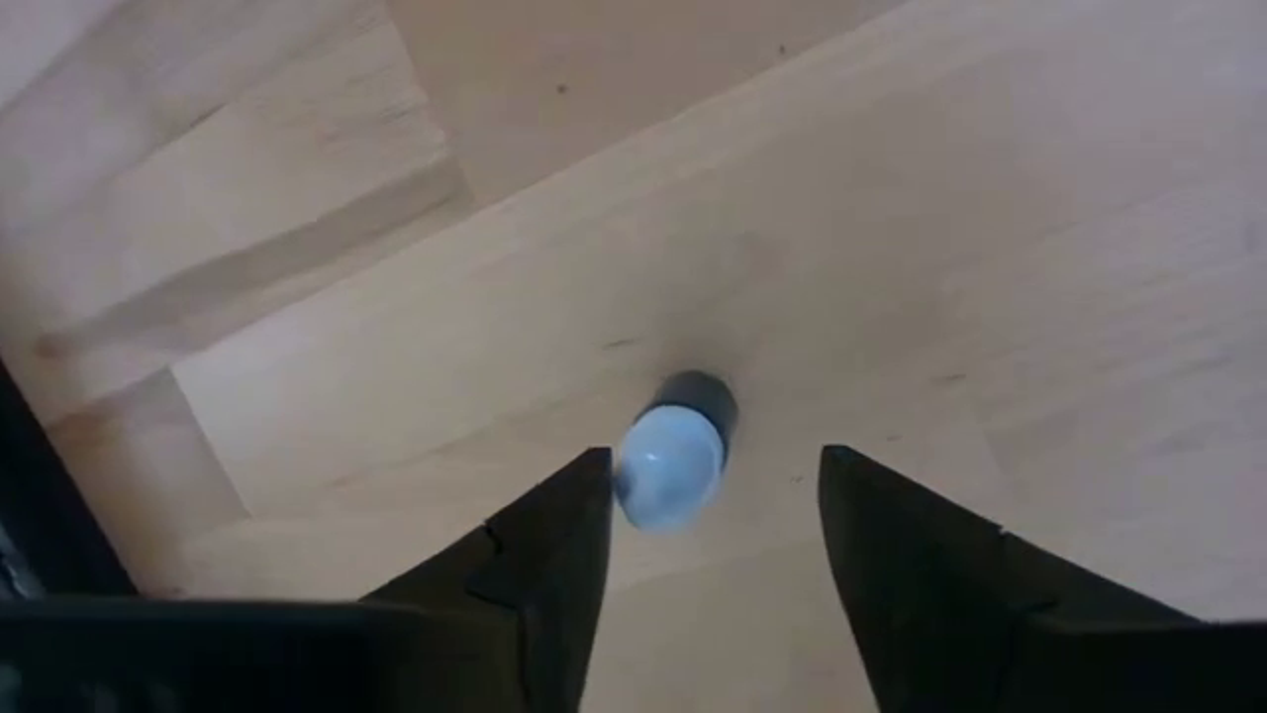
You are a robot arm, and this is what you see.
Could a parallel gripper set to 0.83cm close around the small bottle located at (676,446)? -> No.
